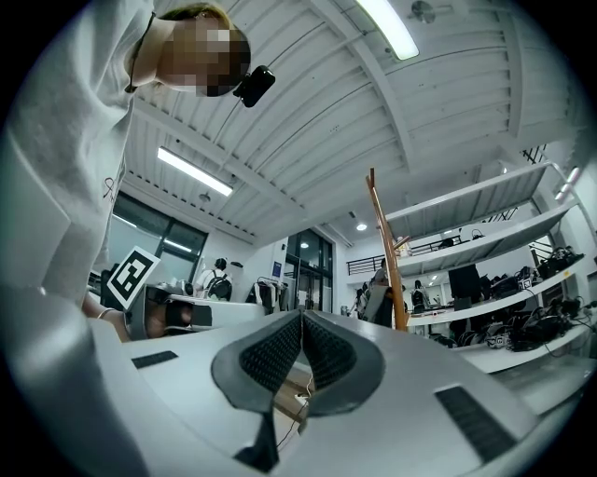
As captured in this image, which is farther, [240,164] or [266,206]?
[266,206]

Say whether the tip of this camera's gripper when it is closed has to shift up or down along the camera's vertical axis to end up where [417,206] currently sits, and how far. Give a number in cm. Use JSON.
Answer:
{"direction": "up", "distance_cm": 31.6}

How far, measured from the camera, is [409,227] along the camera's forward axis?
1200 millimetres

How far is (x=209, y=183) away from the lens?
1.755 m

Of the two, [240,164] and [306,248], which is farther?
[306,248]

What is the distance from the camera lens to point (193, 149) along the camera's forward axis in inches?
63.95

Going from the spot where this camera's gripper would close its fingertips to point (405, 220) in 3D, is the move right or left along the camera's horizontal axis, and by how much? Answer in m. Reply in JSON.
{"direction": "right", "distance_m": 0.965}

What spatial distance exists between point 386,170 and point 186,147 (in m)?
3.039

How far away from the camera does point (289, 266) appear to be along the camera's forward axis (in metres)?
4.846

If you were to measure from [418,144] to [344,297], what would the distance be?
19.750 ft

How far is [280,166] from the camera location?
1.907m

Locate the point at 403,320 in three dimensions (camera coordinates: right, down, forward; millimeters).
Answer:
(314, 251, 336)

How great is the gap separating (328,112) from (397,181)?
127.4cm

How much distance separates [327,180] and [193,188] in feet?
8.467

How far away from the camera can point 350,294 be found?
6.152 meters

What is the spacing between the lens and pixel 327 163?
5.929ft

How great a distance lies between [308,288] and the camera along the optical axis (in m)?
5.282

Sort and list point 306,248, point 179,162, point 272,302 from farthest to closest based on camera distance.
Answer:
point 306,248 → point 272,302 → point 179,162

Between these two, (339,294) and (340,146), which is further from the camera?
(339,294)

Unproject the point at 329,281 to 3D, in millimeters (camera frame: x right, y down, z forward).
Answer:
(1336, 1961, 6166)

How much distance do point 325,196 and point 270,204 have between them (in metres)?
1.030

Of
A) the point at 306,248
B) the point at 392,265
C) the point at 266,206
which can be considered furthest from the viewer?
the point at 306,248

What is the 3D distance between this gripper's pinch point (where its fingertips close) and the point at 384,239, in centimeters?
49.5

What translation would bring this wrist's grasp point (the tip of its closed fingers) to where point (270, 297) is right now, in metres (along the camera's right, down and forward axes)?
(-0.738, 1.408, 3.187)

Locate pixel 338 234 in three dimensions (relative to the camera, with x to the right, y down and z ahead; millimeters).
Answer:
(1709, -195, 6231)

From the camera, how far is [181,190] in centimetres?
238.2

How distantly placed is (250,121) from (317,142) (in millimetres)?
858
